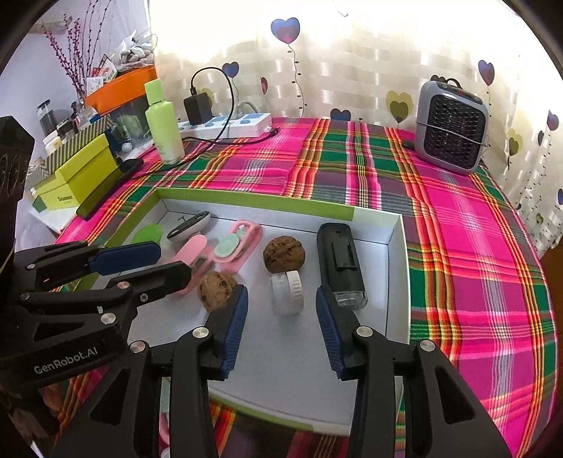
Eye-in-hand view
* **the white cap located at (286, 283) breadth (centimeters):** 2
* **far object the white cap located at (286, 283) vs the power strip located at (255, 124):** power strip
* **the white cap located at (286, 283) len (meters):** 0.03
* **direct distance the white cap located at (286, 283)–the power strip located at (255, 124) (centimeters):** 31
